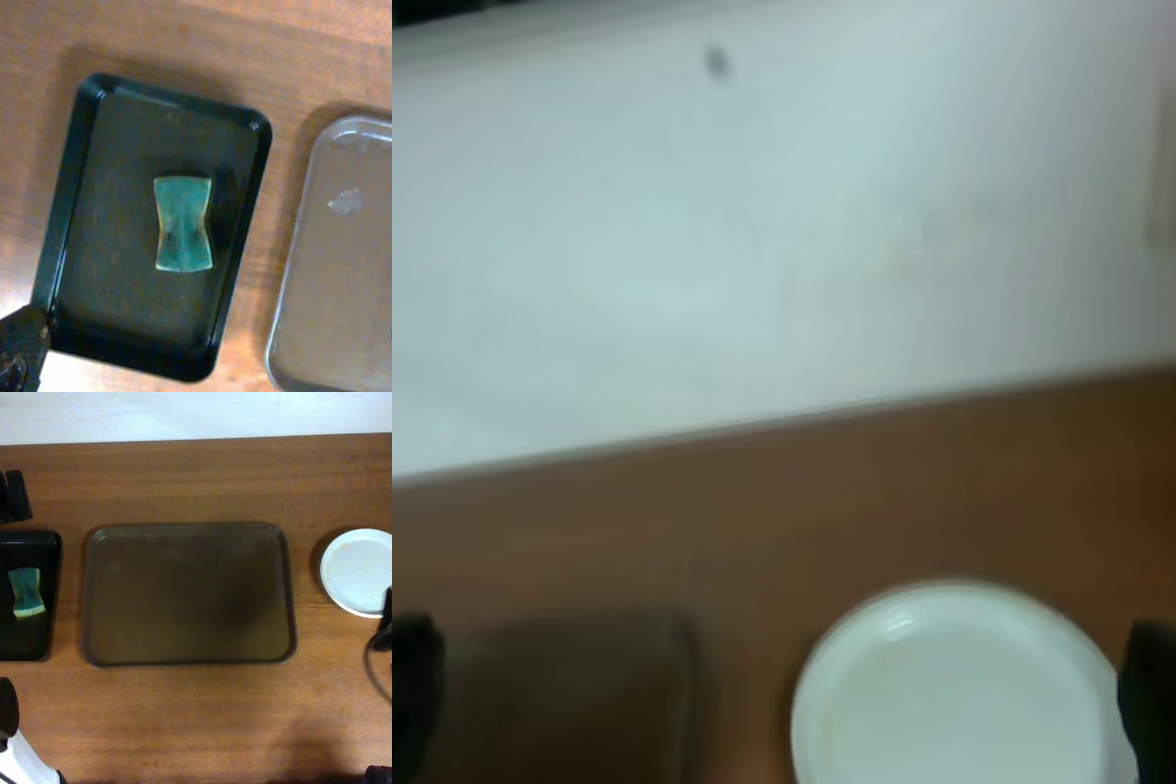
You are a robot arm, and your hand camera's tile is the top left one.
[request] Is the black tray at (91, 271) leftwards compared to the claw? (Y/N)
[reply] Y
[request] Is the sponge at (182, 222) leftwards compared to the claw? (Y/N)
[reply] Y
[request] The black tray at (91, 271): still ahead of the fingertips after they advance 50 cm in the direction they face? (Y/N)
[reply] N
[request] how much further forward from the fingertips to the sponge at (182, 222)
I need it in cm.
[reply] The sponge at (182, 222) is 22.6 cm ahead.
